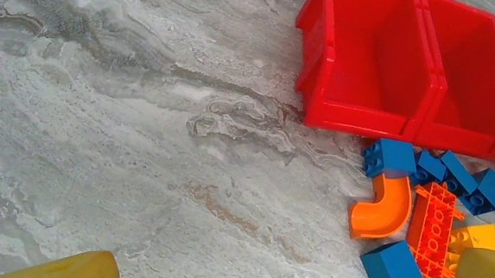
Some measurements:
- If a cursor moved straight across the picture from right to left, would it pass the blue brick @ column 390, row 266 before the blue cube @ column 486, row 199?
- no
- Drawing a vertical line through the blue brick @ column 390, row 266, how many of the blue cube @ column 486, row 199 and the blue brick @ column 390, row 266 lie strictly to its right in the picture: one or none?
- one
